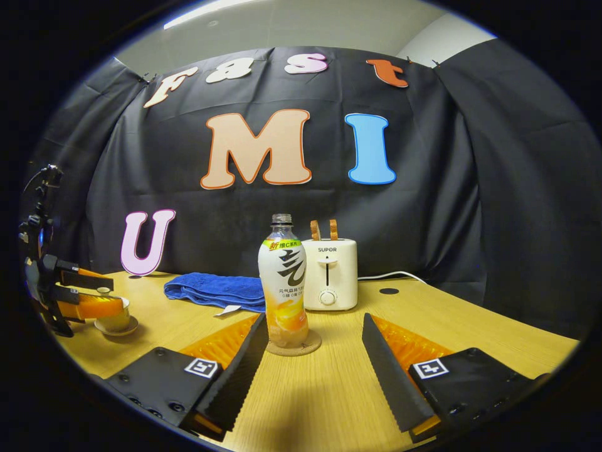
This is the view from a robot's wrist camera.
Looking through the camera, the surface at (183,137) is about 69.8 centimeters away.
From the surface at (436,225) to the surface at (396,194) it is 24.9 centimeters.
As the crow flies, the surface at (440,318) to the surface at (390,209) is 53.1 centimeters.
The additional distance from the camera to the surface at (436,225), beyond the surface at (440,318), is 44.1 centimeters.
